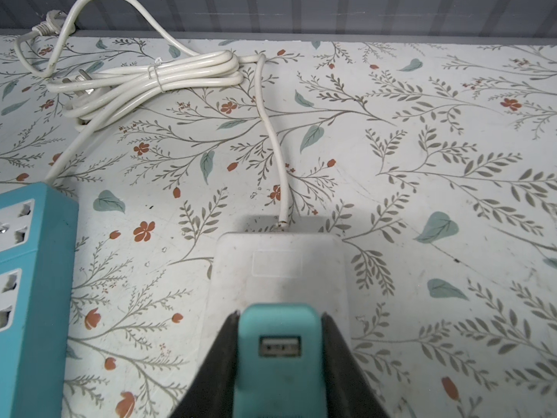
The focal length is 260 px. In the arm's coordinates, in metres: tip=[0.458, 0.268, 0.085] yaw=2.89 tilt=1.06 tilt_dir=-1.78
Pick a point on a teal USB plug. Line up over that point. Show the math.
Teal USB plug: at (280, 378)
Where the gripper would land: (278, 329)
Offset right in the picture ≈ 0.002 m
Offset up in the picture ≈ -0.013 m
Picture right, in the arm's axes = (cos(yaw), sin(yaw)) = (cos(2.89), sin(2.89)) = (-0.969, 0.249)
Picture up, in the arm's axes = (-sin(yaw), cos(yaw)) = (-0.249, -0.969)
Move = offset right × picture right + offset up × picture up = 0.002 × (-0.969, 0.249) + (-0.013) × (-0.249, -0.969) = (0.001, 0.013) m
Target = tip + move = (0.458, 0.268) + (0.001, 0.013) = (0.459, 0.281) m
Distance to move = √(0.001² + 0.013²) = 0.013 m
Lined up to begin with (within 0.02 m)? 0.013 < 0.02, so yes
